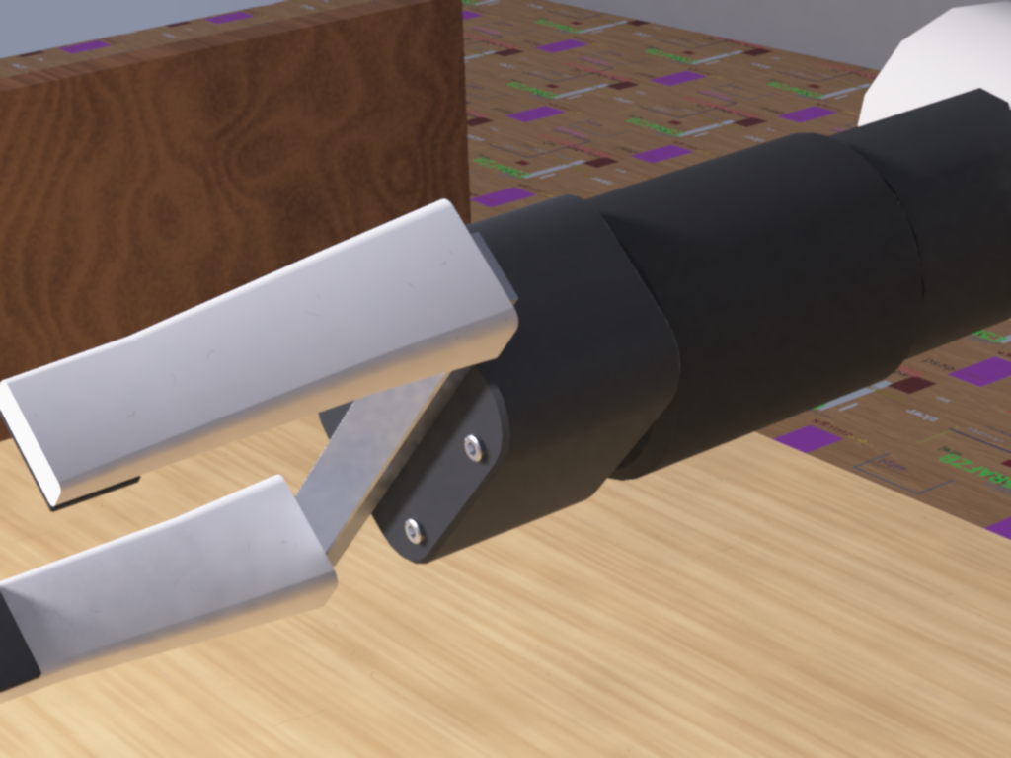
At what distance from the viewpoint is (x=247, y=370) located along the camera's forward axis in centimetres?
39.9

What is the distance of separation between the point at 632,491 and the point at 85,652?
57.6cm

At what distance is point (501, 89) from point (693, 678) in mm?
3528

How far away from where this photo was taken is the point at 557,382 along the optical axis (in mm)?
447

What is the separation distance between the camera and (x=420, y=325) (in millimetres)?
409

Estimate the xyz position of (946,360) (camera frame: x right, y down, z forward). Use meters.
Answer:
(0.553, -0.023, 3.092)

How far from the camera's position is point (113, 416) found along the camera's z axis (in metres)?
0.39

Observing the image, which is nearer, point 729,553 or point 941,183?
point 941,183

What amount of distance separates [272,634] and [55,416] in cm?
53.9

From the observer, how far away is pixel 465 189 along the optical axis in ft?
4.01

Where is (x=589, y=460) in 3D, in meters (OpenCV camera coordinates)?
(0.016, 0.016, 0.474)

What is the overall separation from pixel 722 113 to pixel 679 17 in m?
0.60

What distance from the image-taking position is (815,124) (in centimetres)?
408.0

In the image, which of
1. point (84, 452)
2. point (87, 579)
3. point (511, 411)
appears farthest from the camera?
point (87, 579)

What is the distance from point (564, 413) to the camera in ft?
1.47

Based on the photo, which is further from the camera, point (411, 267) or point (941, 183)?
point (941, 183)

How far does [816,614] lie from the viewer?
36.14 inches

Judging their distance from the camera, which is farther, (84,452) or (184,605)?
(184,605)

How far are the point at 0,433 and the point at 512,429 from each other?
691 mm

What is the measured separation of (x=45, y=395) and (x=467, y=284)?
0.07 meters

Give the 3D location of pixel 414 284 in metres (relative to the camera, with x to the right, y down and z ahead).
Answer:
(-0.015, -0.016, 0.413)

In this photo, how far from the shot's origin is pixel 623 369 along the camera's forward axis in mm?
455

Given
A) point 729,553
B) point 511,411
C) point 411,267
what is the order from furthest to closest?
1. point 729,553
2. point 511,411
3. point 411,267
